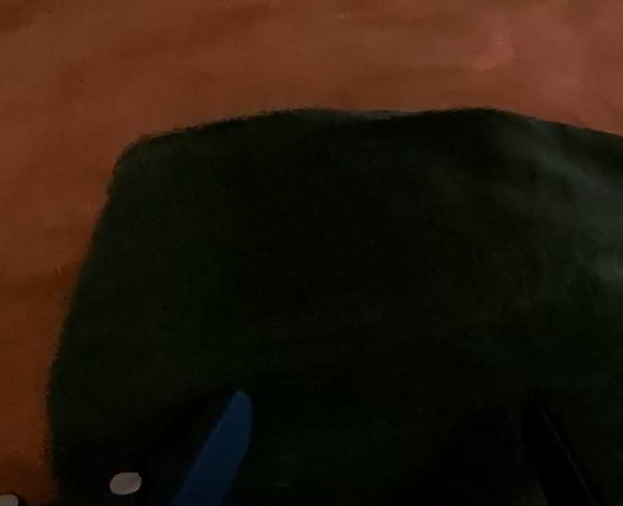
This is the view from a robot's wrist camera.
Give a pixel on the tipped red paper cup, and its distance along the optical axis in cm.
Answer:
I can't spot any tipped red paper cup.
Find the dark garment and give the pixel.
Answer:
(427, 248)
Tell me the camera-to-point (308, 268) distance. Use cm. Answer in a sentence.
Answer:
Point (308, 268) sits 16.2 cm from the camera.
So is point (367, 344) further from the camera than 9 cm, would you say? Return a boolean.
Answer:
true
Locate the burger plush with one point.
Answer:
I don't see a burger plush.
